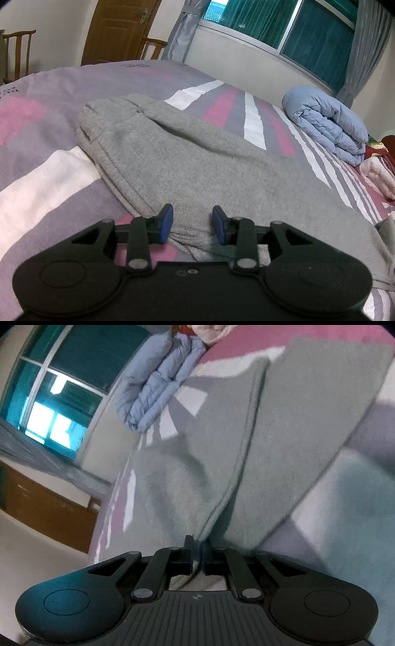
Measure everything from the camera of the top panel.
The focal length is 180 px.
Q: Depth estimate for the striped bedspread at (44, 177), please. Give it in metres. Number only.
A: 0.124
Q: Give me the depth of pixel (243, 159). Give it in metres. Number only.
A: 0.232
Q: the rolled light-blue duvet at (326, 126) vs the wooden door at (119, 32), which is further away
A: wooden door
